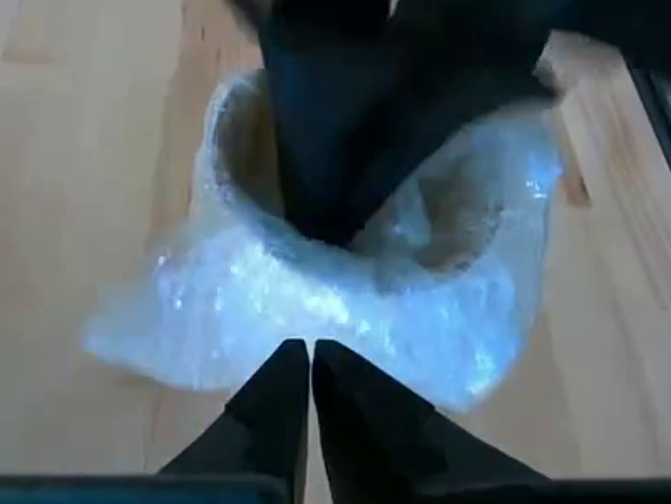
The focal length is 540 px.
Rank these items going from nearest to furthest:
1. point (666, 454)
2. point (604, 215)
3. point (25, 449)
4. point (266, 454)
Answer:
point (266, 454), point (25, 449), point (666, 454), point (604, 215)

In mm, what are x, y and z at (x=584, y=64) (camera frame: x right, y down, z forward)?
(164, -125, 390)

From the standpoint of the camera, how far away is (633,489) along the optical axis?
37mm

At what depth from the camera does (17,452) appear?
0.614ft

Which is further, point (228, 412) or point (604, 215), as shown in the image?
point (604, 215)

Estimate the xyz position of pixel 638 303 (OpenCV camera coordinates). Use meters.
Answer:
(0.155, 0.027, 0.302)

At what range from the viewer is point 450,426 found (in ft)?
0.236

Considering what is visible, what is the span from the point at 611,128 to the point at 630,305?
0.125m

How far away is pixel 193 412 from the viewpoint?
0.699 feet

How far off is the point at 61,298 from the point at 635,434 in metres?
0.265

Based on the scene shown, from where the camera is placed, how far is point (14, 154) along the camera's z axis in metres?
0.245

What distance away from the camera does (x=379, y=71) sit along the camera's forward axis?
121 mm

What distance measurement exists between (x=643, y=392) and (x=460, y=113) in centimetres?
21.1

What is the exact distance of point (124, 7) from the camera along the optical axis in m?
0.309

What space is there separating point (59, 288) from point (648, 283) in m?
0.297

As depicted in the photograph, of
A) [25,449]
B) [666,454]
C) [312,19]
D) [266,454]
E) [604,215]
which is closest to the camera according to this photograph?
[266,454]

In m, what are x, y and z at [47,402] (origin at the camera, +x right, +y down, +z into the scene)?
(-0.114, 0.060, 0.198)

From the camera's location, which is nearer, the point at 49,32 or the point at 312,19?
the point at 312,19

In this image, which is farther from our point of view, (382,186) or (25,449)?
(25,449)

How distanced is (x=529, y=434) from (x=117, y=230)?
8.15 inches

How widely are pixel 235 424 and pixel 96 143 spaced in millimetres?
234

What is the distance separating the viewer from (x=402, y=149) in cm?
14.0

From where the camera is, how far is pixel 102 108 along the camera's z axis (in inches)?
10.69
